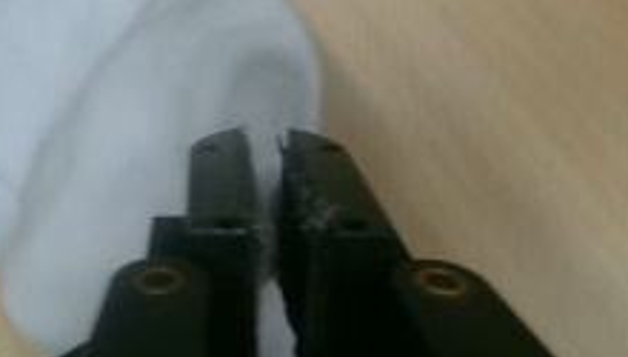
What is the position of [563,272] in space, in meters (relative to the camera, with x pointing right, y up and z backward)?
(0.060, -0.023, -0.166)

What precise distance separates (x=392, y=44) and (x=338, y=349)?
0.354ft

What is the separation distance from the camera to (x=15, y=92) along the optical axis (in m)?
0.154

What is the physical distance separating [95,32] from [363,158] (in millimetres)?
79

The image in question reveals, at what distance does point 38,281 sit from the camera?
0.141m

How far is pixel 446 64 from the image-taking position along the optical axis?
0.561 feet

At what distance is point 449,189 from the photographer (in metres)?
0.165

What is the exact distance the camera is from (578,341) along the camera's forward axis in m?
0.163

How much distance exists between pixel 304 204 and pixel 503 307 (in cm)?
2.9

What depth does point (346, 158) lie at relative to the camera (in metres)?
0.100

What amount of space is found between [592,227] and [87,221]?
12.5 cm

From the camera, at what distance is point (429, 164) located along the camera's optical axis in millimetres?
166

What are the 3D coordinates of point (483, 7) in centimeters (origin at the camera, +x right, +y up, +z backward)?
(4.4, 4.6, -17.5)

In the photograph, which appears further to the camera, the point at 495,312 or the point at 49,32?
the point at 49,32

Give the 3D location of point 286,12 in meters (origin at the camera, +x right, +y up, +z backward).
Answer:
(-0.007, 0.043, -0.162)

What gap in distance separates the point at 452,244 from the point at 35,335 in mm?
104

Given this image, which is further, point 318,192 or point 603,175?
point 603,175

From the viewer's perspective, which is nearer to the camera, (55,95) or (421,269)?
(421,269)

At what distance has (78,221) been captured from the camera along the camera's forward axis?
144 millimetres

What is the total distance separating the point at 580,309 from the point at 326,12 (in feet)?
0.319

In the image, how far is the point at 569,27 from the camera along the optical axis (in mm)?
176
